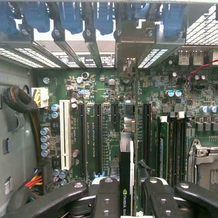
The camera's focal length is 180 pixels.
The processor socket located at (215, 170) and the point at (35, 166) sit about 235 mm from each other.
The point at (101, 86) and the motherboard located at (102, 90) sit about 6 mm from each other.
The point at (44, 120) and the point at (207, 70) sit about 217 mm from each other.
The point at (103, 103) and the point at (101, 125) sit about 28 mm from each other.
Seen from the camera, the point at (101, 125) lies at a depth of 230 mm.
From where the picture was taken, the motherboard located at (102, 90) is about 229 mm away.
